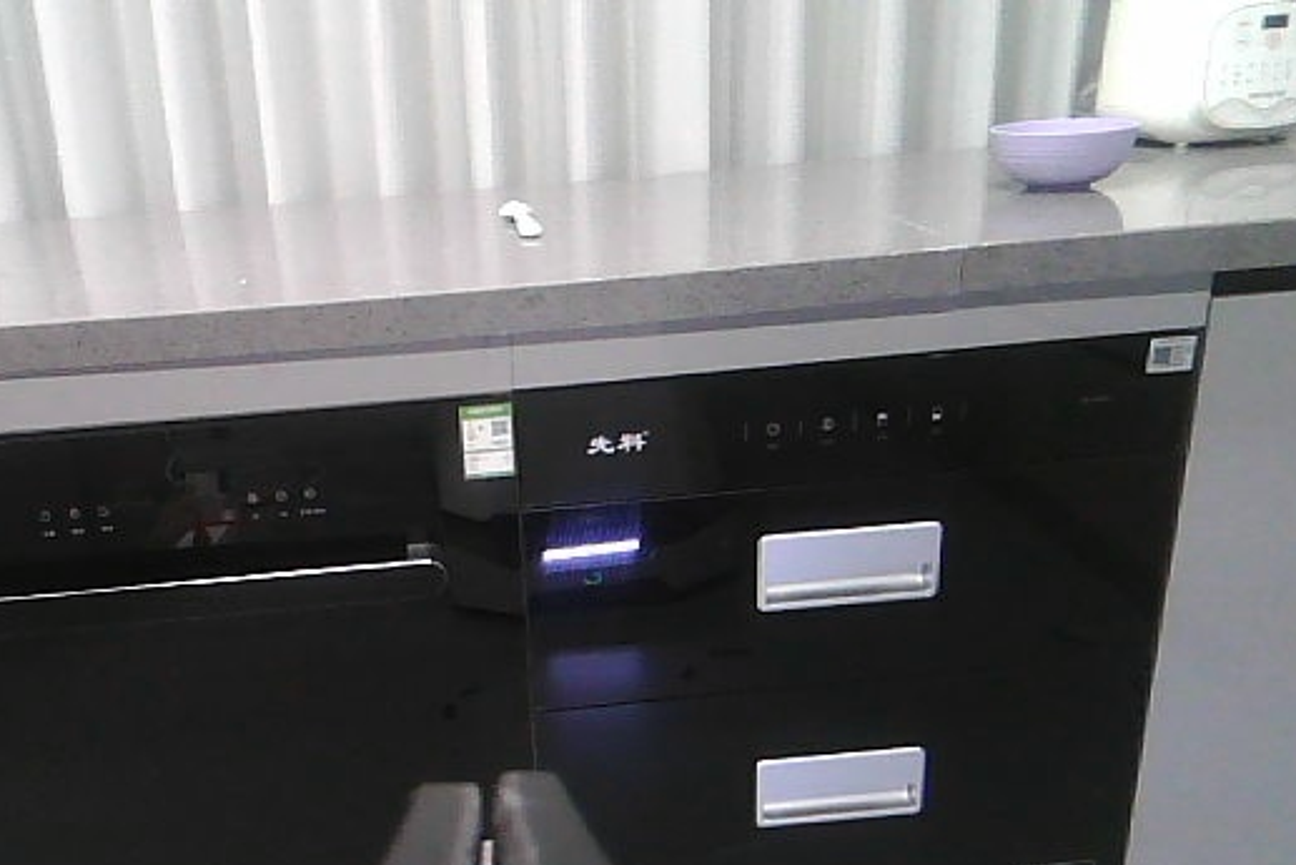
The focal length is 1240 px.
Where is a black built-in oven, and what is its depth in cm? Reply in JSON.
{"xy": [848, 600], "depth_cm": 114.3}
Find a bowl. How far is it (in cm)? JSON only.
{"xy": [1061, 151], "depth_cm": 117.4}
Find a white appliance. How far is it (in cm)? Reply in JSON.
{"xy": [1199, 68], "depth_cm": 137.3}
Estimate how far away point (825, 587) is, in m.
1.137
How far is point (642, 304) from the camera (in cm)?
100.8
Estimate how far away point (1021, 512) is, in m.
1.117
